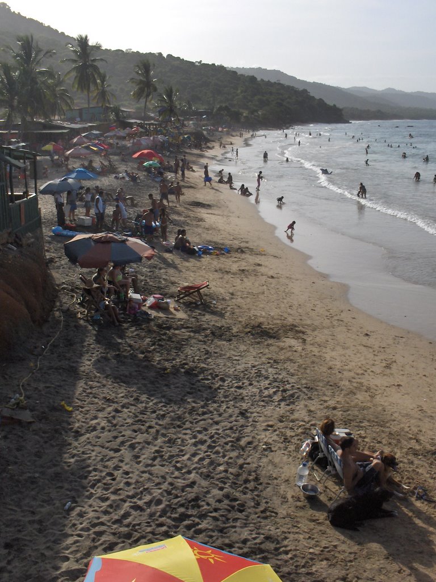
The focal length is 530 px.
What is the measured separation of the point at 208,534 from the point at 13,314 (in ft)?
16.1

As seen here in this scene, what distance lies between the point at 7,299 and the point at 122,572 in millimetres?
5744

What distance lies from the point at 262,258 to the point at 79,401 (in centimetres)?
1048

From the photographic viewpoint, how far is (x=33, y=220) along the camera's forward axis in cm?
1148

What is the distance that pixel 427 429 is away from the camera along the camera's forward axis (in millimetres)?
7605

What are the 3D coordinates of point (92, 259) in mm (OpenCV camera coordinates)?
(-2296, -575, 9664)

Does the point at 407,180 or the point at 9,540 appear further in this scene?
the point at 407,180

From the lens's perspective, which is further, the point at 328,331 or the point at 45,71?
the point at 45,71

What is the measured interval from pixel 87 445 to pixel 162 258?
902cm

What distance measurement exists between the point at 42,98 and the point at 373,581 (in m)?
37.4

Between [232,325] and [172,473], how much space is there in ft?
16.3

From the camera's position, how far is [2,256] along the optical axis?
30.3ft

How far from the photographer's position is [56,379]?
25.5 ft

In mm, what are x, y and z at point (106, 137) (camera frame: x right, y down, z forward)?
(-9089, -12465, 43125)

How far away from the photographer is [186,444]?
6.75 meters

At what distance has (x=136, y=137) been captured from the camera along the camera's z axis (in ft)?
145

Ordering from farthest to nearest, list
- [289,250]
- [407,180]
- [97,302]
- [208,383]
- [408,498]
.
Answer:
[407,180], [289,250], [97,302], [208,383], [408,498]

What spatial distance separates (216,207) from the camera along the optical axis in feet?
82.5

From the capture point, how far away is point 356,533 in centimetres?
550

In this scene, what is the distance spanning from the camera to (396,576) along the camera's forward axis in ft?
16.3

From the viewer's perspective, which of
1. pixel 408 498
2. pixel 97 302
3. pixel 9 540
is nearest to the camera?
pixel 9 540

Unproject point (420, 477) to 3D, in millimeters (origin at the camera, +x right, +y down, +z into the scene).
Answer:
(2476, 2282, 6477)
